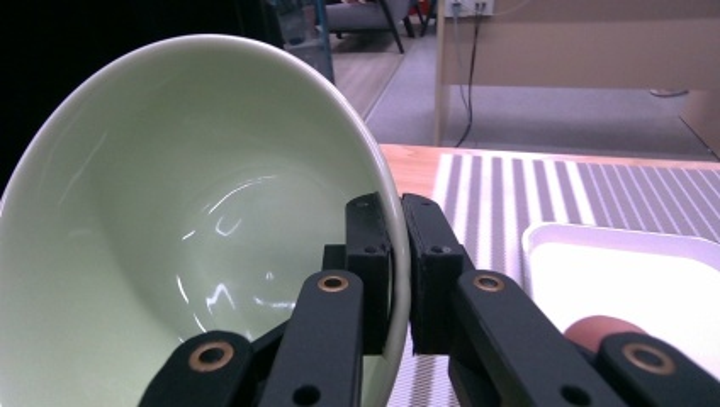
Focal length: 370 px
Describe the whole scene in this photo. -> A black two-fingered gripper is holding the rim of a pale green bowl above a table. A striped mat on the table has a white tray on it, with a reddish rounded object partly hidden behind the gripper. Behind the table there is a floor, a chair and a panel with cables hanging down.
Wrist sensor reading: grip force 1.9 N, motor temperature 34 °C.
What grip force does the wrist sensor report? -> 1.9 N
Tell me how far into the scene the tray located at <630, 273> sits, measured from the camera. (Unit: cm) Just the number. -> 28
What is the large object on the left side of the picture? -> A pale green bowl.
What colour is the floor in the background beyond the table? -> The floor beyond the table is mostly grey.
